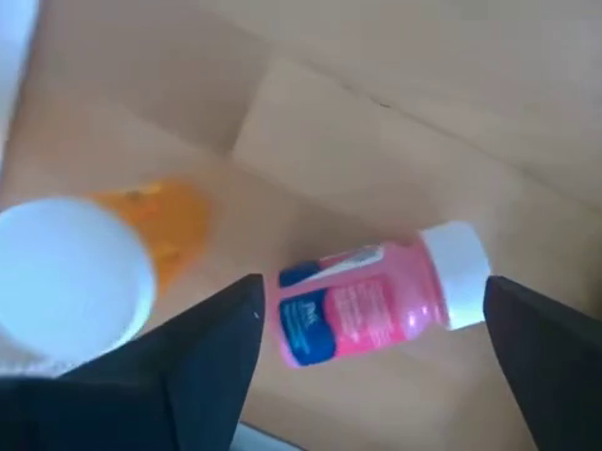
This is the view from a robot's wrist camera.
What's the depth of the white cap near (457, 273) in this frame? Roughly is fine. approx. 13 cm
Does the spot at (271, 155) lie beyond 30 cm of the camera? no
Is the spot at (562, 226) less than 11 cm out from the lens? no
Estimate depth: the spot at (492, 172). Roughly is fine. approx. 16 cm
